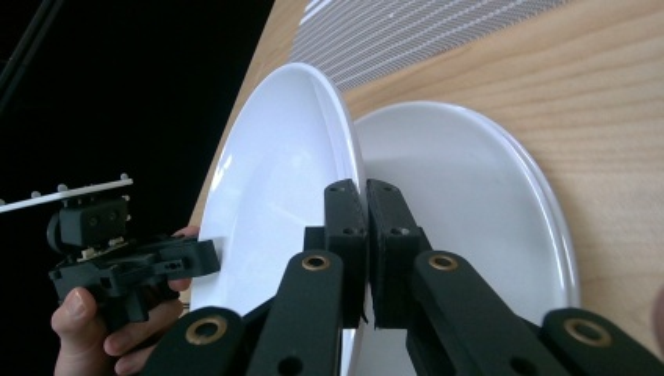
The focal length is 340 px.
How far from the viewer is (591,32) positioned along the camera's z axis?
0.144 meters

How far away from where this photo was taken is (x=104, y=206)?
0.278m

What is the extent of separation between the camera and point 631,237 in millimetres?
109

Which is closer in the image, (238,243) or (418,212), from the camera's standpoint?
(418,212)

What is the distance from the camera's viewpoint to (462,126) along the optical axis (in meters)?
0.148

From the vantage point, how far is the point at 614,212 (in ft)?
0.378

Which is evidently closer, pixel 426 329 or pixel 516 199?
pixel 426 329

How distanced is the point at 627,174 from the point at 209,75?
1.291 meters

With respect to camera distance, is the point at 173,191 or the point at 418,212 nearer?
the point at 418,212

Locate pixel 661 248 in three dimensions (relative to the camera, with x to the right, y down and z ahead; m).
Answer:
(0.100, 0.018, 0.103)

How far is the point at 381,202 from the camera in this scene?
0.087 m

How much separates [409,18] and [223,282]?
0.240 metres

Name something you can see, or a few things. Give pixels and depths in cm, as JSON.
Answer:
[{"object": "top plate", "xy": [273, 157], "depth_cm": 21.8}]

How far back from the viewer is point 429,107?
16.6 centimetres

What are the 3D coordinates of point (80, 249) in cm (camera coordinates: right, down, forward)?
(-19.8, 4.9, 26.7)

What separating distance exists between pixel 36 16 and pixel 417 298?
1287 millimetres

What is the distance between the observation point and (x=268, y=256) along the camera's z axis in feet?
0.700

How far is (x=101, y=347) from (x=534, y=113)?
0.325m
